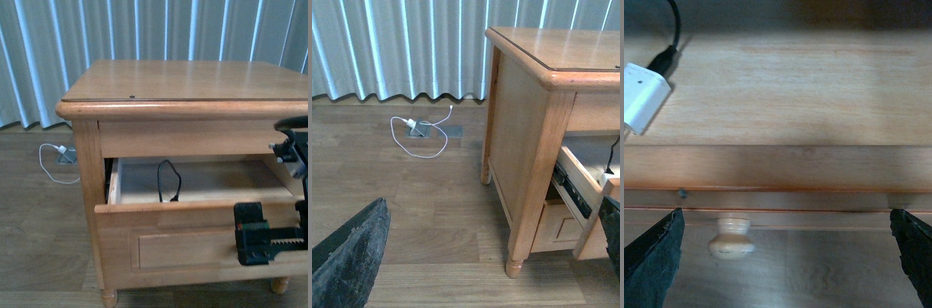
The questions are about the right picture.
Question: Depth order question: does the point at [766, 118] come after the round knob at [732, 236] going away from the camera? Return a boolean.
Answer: True

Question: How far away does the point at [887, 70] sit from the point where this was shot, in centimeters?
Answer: Approximately 21.4 centimeters

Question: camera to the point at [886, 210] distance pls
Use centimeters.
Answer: Approximately 10.5 centimeters

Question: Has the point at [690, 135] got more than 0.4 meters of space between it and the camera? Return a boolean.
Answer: False

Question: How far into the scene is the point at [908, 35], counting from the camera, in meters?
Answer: Approximately 0.229 meters

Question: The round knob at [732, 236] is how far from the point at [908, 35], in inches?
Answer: Approximately 8.9 inches

